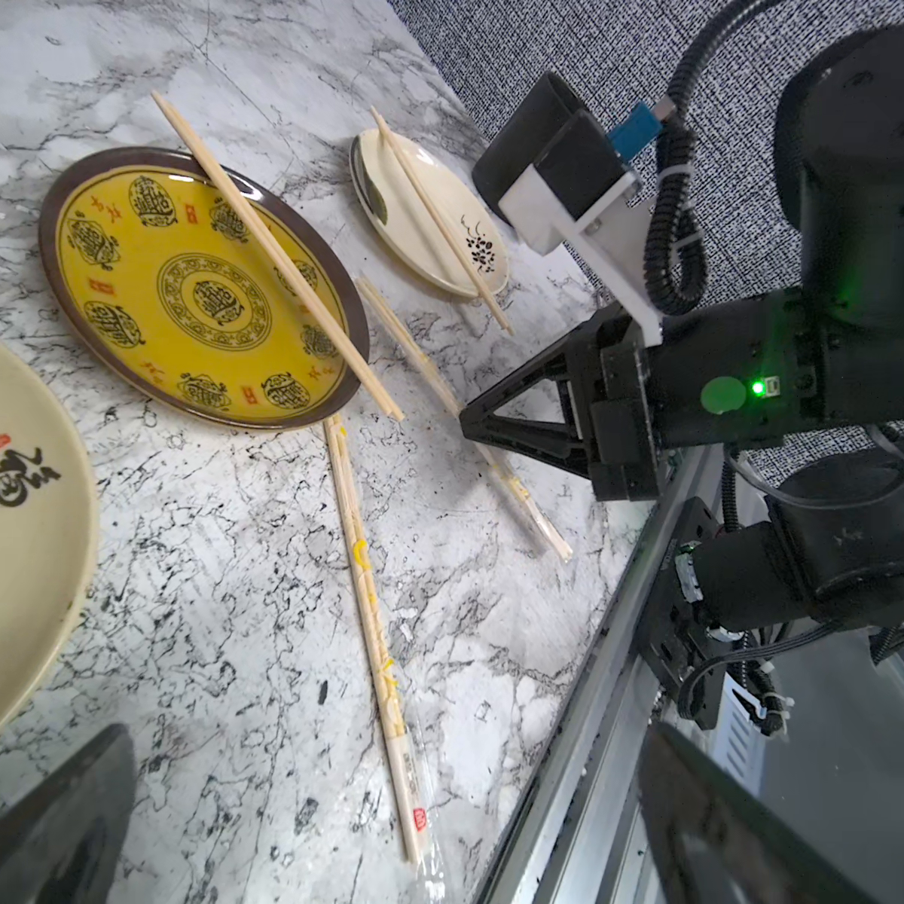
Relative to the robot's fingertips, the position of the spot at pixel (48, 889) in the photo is lower.
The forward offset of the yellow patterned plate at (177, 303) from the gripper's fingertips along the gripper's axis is 169 millimeters.
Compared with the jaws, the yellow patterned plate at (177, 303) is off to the left.
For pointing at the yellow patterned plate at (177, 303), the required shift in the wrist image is up.
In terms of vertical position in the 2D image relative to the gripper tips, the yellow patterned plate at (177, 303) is further up.
